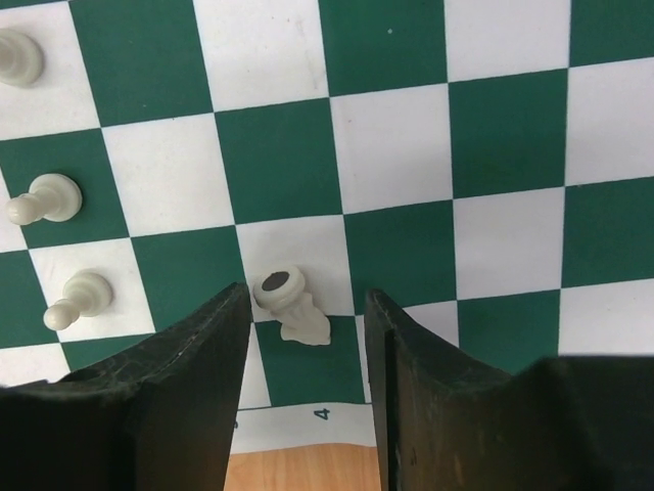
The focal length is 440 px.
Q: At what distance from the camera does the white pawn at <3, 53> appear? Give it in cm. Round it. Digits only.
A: 12
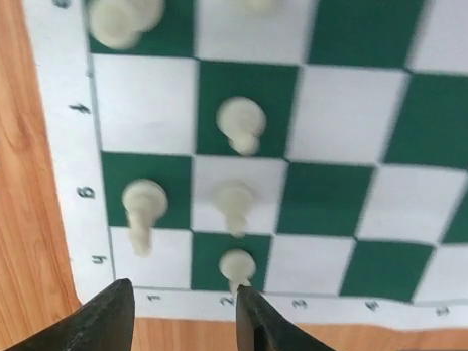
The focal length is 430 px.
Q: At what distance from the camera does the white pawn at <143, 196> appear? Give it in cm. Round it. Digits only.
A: 18
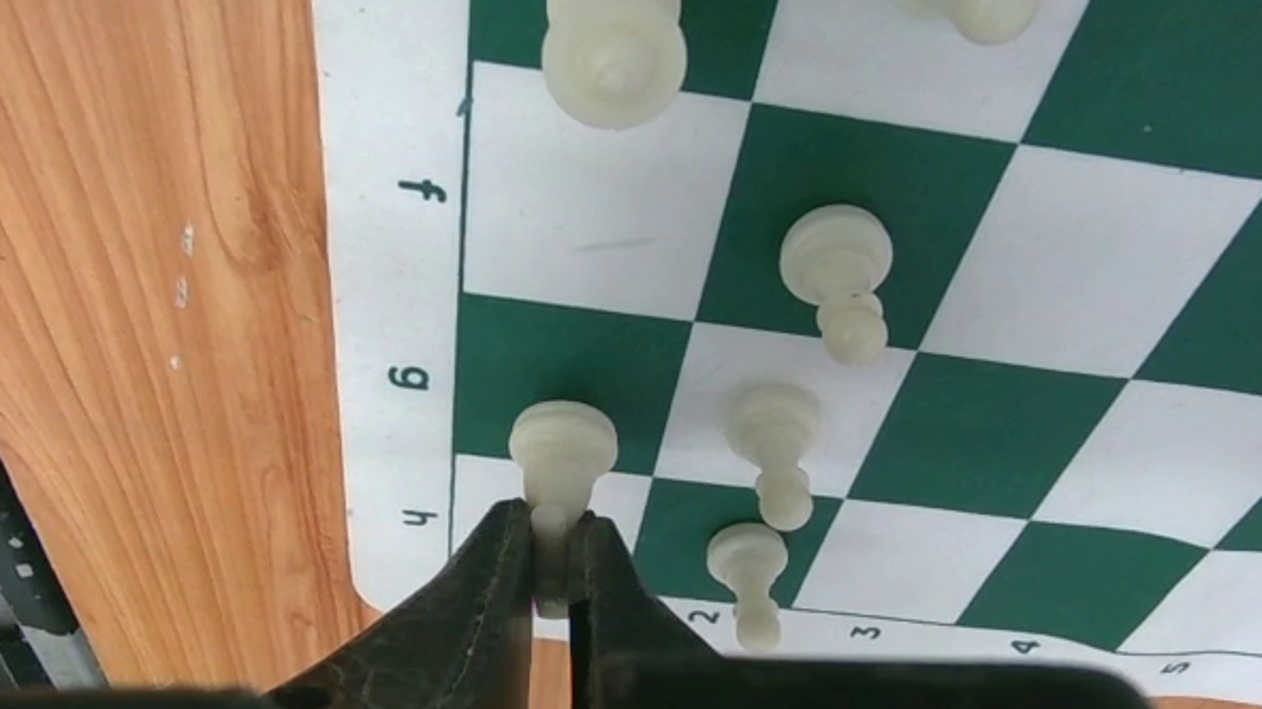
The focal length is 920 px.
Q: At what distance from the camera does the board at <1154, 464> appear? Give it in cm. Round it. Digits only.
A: 16
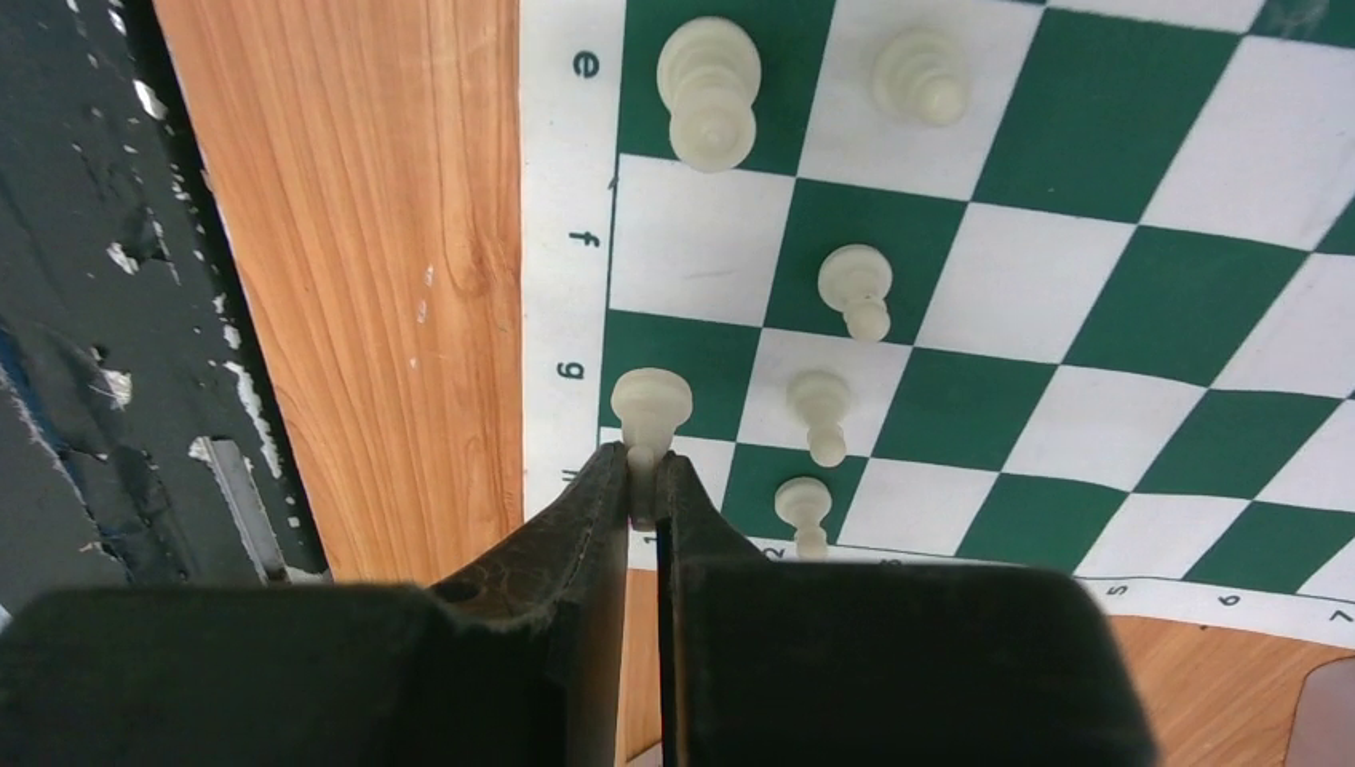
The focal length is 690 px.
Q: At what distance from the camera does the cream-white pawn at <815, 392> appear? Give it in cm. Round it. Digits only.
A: 17
